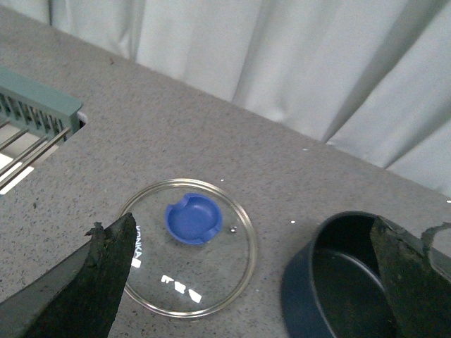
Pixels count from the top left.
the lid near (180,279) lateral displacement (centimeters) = 5.7 to the left
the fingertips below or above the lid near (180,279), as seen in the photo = above
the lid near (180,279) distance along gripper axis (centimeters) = 12.7
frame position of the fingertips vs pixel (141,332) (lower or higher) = higher
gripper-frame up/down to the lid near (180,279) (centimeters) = 18.0 down
